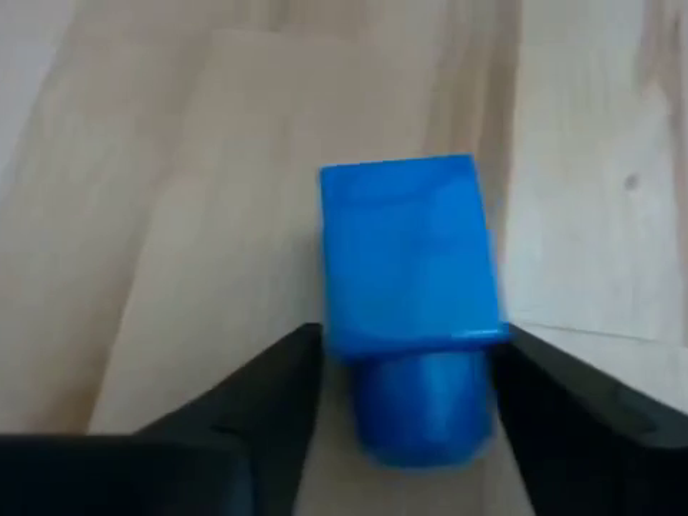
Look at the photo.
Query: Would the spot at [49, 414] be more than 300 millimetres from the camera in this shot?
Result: no
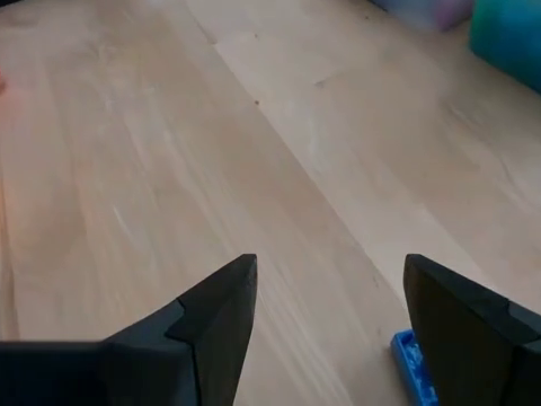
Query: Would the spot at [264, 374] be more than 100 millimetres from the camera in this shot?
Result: yes
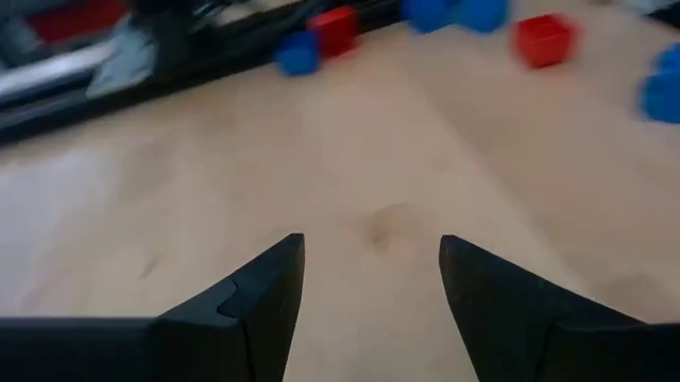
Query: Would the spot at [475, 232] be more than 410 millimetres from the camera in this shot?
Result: no
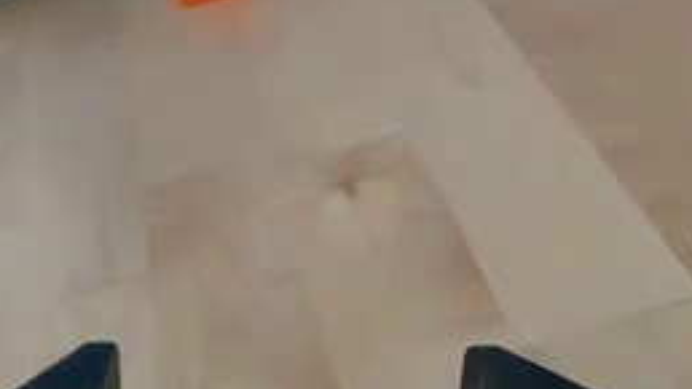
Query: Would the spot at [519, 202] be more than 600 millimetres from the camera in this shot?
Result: no
